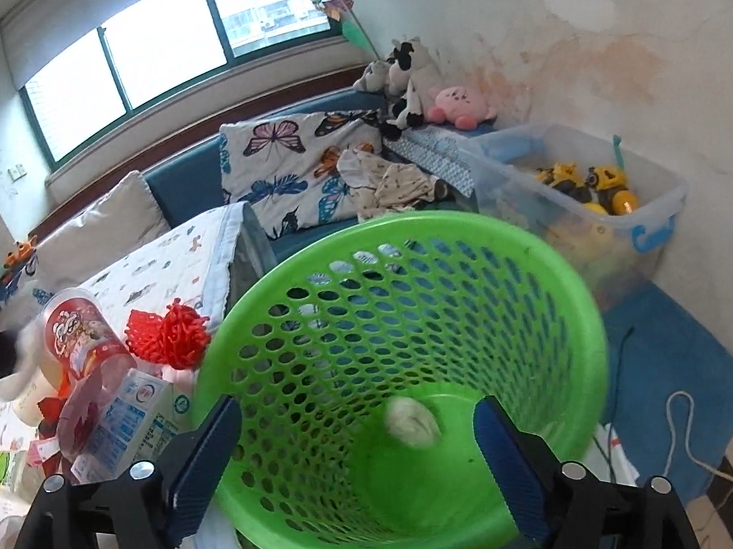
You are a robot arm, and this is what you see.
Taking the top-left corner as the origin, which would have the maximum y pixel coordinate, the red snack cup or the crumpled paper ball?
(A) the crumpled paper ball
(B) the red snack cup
A
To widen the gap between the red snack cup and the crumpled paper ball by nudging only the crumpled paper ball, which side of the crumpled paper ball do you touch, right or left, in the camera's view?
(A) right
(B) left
B
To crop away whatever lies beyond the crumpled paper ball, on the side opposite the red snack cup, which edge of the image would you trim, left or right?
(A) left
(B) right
B
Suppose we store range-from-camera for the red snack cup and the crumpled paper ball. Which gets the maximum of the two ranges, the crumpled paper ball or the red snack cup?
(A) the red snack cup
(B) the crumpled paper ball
B
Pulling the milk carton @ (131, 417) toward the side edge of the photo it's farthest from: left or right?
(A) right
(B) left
A
